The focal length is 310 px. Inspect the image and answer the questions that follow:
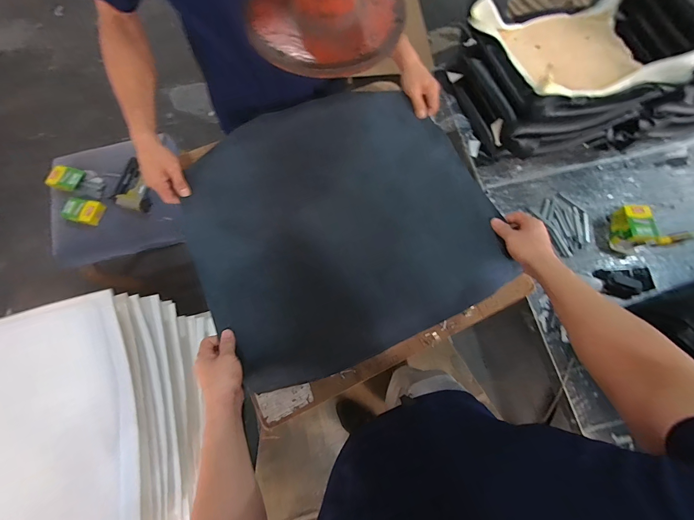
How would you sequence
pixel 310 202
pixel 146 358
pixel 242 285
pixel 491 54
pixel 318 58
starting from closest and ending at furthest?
pixel 318 58 < pixel 242 285 < pixel 310 202 < pixel 146 358 < pixel 491 54

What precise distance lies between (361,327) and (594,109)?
3.286 ft

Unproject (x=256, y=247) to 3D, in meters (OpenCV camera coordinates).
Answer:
(-0.183, -0.025, 0.626)

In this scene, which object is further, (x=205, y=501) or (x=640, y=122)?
(x=640, y=122)

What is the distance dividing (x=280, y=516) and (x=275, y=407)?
0.866 m

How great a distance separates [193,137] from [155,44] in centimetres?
53.2

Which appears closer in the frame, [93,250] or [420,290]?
[420,290]

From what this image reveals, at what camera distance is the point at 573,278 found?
48.9 centimetres

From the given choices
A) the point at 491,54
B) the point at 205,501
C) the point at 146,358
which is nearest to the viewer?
the point at 205,501

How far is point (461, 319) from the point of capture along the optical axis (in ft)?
2.112

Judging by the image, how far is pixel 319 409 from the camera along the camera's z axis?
1283 mm

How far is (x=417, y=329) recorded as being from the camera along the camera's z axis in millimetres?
603

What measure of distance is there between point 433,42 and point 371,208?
2.377 meters

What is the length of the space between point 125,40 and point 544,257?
86.3 cm

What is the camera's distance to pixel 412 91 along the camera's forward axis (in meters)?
0.702

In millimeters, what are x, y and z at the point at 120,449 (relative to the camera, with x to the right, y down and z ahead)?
(-522, 437, 715)

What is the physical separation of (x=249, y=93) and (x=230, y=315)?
51.6 cm

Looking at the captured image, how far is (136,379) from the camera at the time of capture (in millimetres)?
795

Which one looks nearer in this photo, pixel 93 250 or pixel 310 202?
pixel 310 202

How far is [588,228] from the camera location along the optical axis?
1011 mm

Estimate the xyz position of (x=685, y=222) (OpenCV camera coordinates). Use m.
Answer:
(1.104, -0.122, 1.012)

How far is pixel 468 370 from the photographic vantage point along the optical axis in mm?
1334

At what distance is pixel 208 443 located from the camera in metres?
0.428
